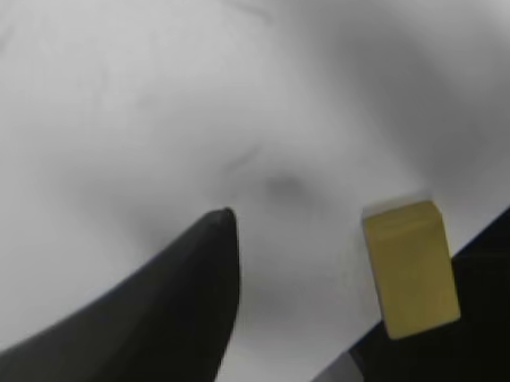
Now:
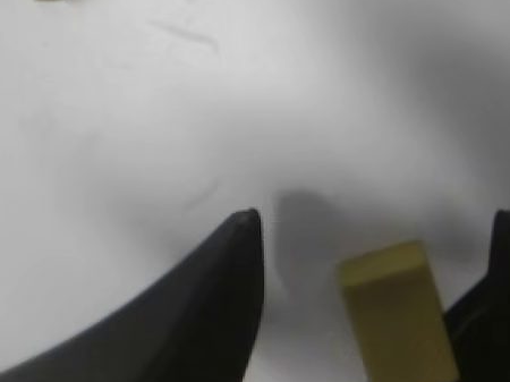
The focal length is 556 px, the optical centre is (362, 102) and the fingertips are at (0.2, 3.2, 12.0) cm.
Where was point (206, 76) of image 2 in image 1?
[258, 45]
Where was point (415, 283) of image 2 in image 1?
[430, 236]
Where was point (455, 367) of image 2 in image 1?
[457, 307]
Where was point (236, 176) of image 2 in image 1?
[277, 140]
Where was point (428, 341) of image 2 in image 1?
[438, 284]
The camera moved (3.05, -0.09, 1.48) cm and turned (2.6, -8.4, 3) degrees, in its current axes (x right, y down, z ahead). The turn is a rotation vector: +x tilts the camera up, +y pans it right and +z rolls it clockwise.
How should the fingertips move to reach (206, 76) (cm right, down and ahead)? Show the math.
Match in image 1: (258, 45)
Lens distortion: small
Corrected for the turn = (258, 45) rotated by (-2.6, 8.4, -3) degrees = (339, 74)
Parallax in x = 339 − 206 = 133 px
Pixels from centre = 339 − 362 = -23 px
Depth = (focal length × move right − pixels from centre × move ahead) / parallax = (556 × 3.05 − (-23) × 1.48) / 133 = (1695.8 − (-34.04)) / 133 = 1729.84 / 133 = 13.0 cm
Right of the camera = (x − centre x) × depth / focal length = (206 − 362) × 13.0 / 556 = -3.6 cm
Down from the camera = (y − centre y) × depth / focal length = (76 − 102) × 13.0 / 556 = -0.6 cm
From the fingertips = (right, down, depth) − fingertips = (-3.6, -0.6, 13.0) − (0.2, 3.2, 12.0) = (-3.8, -3.8, 1.0) cm
Between the fingers? no
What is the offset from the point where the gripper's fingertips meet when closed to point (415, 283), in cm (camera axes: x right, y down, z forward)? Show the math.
Match in image 1: (430, 236)
Lens distortion: small
Corrected for the turn = (430, 236) rotated by (-2.6, 8.4, -3) degrees = (524, 261)
Parallax in x = 524 − 415 = 109 px
Pixels from centre = 524 − 362 = 162 px
Depth = (focal length × move right − pixels from centre × move ahead) / parallax = (556 × 3.05 − 162 × 1.48) / 109 = (1695.8 − 239.76) / 109 = 1456.04 / 109 = 13.4 cm
Right of the camera = (x − centre x) × depth / focal length = (415 − 362) × 13.4 / 556 = 1.3 cm
Down from the camera = (y − centre y) × depth / focal length = (283 − 102) × 13.4 / 556 = 4.4 cm
From the fingertips = (right, down, depth) − fingertips = (1.3, 4.4, 13.4) − (0.2, 3.2, 12.0) = (1.1, 1.2, 1.4) cm
Between the fingers? maybe
